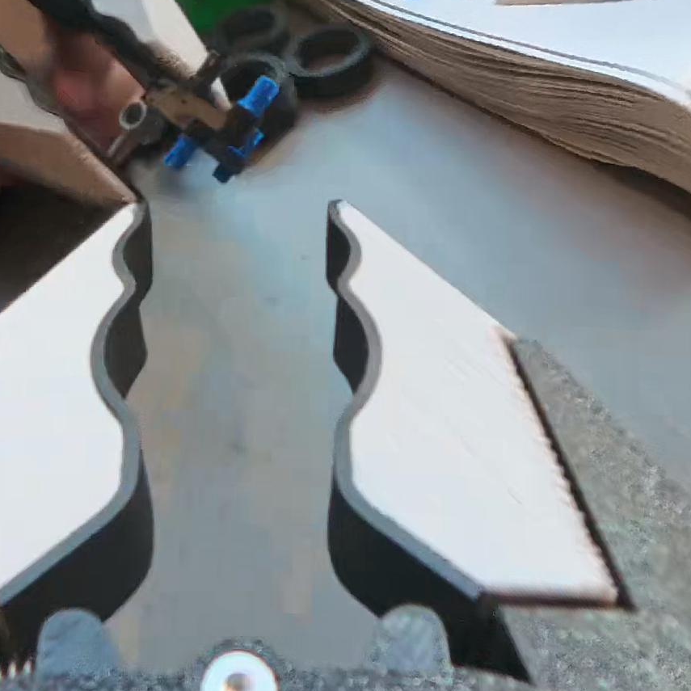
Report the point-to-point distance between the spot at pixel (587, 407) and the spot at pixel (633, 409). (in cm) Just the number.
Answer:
11.0
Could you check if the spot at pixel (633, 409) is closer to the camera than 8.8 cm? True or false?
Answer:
false
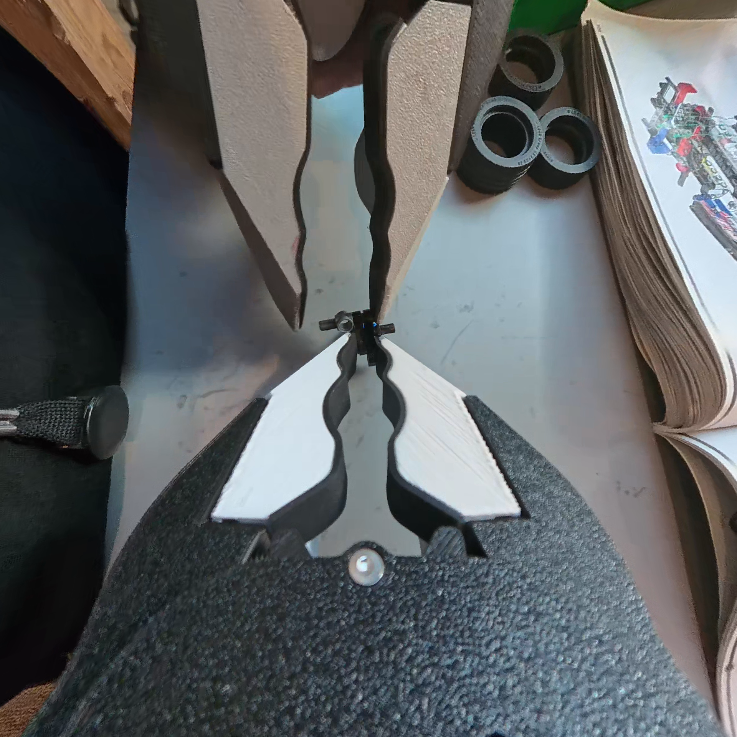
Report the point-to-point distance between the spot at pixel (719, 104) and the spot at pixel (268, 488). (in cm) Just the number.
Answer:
33.3
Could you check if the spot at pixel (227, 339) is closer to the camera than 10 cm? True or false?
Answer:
false
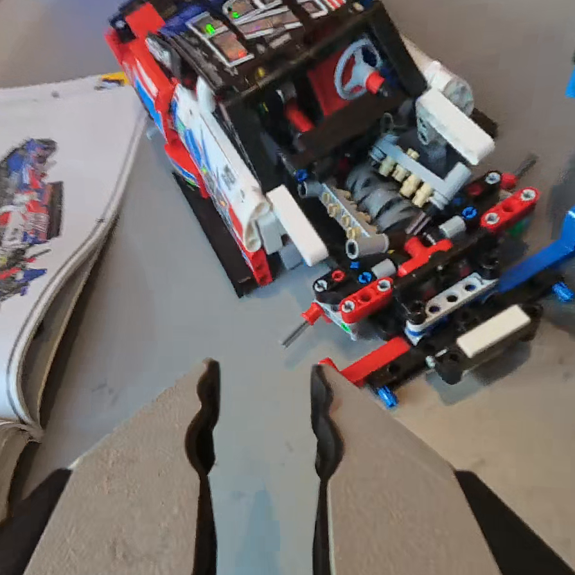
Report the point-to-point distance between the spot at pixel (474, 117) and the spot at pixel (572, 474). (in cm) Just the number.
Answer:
17.0
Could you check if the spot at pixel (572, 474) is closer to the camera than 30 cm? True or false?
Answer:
true
